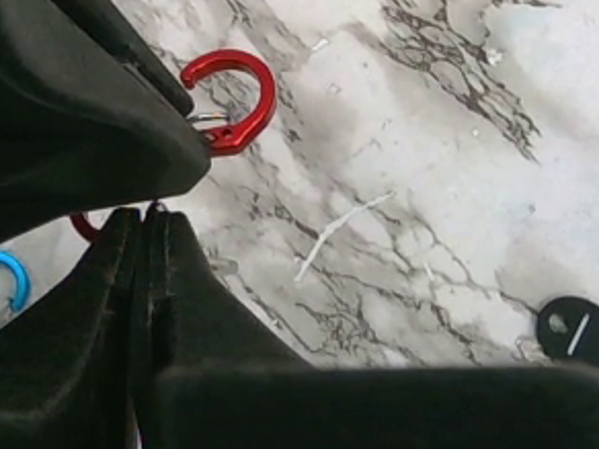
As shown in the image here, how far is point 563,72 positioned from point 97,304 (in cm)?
22.8

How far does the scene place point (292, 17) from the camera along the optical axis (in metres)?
0.28

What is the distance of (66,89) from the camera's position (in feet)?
0.30

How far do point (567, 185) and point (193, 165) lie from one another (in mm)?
167

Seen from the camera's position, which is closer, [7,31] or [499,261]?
[7,31]

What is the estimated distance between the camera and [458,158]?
273 millimetres

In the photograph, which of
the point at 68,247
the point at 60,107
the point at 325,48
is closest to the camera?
the point at 60,107

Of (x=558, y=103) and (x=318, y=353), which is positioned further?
(x=558, y=103)

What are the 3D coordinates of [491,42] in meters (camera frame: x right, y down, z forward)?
(0.065, -0.063, 0.284)

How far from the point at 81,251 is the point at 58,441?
0.21 m

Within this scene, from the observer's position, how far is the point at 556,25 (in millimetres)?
288

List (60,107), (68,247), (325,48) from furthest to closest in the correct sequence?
1. (325,48)
2. (68,247)
3. (60,107)

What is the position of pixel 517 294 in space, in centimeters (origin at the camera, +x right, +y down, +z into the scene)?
(6.6, 2.1, 26.5)

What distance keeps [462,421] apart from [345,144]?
0.24 meters

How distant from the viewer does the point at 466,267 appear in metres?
0.27

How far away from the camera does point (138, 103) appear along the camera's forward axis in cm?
11.9

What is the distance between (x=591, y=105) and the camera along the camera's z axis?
28.3 centimetres

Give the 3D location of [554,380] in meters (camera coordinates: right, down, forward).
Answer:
(0.011, 0.007, 0.038)

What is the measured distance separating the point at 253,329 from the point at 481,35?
0.22 m

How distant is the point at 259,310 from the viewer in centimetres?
25.5

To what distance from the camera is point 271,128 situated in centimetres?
26.8
